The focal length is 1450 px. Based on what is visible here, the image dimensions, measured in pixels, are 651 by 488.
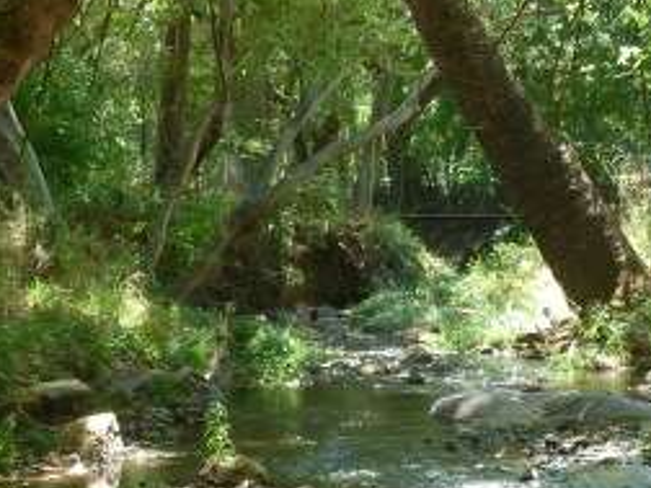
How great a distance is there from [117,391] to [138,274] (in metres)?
3.83

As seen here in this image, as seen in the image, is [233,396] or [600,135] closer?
[233,396]

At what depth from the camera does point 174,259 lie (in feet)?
67.7

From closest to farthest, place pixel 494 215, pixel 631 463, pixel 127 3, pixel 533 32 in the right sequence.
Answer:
pixel 631 463
pixel 127 3
pixel 533 32
pixel 494 215

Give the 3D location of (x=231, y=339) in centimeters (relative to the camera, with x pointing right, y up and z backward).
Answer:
(-110, -113, -1720)

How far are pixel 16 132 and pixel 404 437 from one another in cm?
761

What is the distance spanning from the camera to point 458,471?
10.4 m

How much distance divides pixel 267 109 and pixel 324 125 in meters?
1.51

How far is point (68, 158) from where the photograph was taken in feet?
67.7

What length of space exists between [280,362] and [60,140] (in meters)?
5.89

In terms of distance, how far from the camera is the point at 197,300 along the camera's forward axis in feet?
69.5

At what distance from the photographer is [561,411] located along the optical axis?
482 inches

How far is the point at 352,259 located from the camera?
1039 inches

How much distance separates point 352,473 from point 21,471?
7.61 feet

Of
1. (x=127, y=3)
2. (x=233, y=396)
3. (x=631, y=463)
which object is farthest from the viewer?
(x=127, y=3)

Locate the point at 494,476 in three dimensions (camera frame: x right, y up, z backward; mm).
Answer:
(1205, -1657, -10223)

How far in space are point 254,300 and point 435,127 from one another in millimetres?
10968

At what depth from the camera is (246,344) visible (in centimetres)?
1702

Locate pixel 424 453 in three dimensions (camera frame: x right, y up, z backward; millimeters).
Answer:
(772, -1627, -11195)

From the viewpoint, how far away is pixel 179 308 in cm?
1726

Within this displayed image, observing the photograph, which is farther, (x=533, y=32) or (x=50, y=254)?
(x=533, y=32)

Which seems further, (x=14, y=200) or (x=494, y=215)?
(x=494, y=215)

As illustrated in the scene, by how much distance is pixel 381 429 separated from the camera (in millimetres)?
12455
